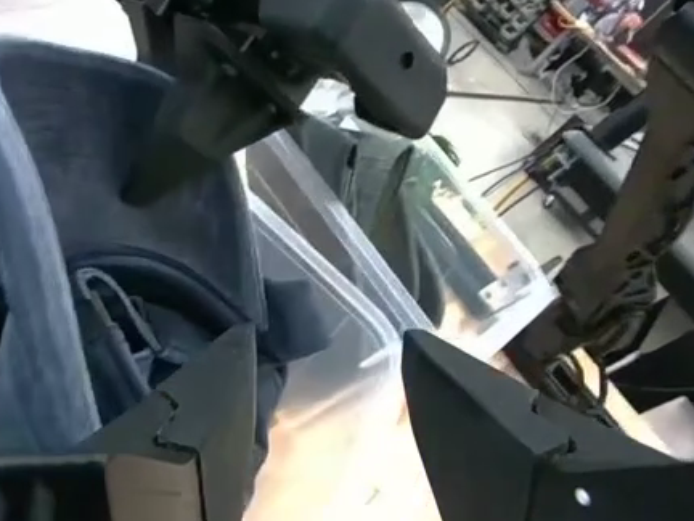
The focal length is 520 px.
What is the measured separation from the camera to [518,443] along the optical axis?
0.067m

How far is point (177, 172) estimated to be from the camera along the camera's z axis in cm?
20.9

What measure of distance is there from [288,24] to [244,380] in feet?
0.408

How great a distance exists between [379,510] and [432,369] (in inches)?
13.64

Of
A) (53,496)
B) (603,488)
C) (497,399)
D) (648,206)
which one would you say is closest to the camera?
(53,496)

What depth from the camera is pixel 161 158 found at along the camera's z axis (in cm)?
20.4

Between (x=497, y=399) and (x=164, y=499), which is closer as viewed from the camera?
(x=164, y=499)

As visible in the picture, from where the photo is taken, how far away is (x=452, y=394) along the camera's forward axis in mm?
84

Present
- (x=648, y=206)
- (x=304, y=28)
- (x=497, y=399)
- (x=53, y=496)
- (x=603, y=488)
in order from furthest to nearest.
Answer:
(x=648, y=206), (x=304, y=28), (x=497, y=399), (x=603, y=488), (x=53, y=496)

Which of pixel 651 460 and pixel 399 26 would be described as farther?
pixel 399 26

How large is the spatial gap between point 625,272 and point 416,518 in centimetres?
29.9

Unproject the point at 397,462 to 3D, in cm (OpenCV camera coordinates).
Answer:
(4.0, 16.5, 43.3)

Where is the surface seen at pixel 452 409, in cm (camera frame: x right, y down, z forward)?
(1.6, 2.4, 8.5)

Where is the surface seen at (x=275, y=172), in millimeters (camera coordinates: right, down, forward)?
(-44, -53, 313)

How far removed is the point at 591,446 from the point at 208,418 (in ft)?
0.153

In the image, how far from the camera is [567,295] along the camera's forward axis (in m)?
0.562

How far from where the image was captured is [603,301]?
0.544m

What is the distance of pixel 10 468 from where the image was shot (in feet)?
0.105

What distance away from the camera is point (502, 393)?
79mm

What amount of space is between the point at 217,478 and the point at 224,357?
0.074 feet

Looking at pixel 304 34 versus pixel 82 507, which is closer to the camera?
pixel 82 507

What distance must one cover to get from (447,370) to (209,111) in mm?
152

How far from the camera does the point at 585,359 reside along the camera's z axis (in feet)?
2.267
